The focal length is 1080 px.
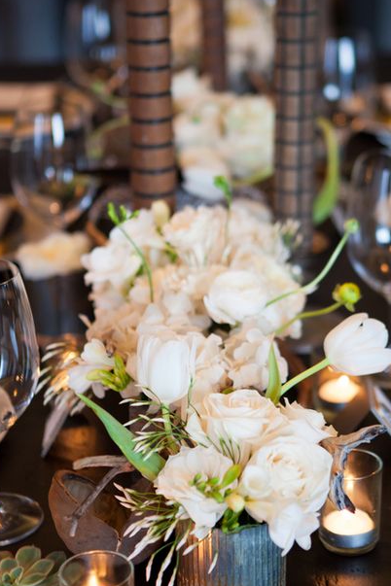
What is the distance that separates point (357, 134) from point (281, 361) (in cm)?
128

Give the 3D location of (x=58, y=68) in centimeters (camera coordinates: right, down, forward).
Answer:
(-35, -57, 274)

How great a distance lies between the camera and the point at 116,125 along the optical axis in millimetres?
1665

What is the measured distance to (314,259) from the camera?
148 cm

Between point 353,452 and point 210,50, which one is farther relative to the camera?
point 210,50

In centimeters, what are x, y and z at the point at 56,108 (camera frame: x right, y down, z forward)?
(-19, -25, 146)

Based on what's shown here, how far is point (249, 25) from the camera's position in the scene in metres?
2.38

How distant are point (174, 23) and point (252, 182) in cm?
91

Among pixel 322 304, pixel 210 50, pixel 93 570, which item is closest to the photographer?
pixel 93 570

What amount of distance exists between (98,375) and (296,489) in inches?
7.0

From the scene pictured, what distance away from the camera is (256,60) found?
2.30 meters

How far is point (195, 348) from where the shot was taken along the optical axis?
2.48 ft

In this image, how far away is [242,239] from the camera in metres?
0.99

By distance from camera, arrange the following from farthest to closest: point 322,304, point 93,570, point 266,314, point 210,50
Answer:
point 210,50, point 322,304, point 266,314, point 93,570

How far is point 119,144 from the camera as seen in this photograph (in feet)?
5.50

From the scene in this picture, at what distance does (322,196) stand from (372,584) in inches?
30.8

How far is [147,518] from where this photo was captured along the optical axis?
0.70 meters

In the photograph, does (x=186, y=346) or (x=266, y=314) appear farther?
(x=266, y=314)

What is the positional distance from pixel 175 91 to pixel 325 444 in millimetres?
1026

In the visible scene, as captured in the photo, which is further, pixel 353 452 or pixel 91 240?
pixel 91 240

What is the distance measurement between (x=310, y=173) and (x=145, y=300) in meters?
0.53

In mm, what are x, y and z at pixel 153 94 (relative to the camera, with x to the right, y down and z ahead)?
(-47, -221, 1208)

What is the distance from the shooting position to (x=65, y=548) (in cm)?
85
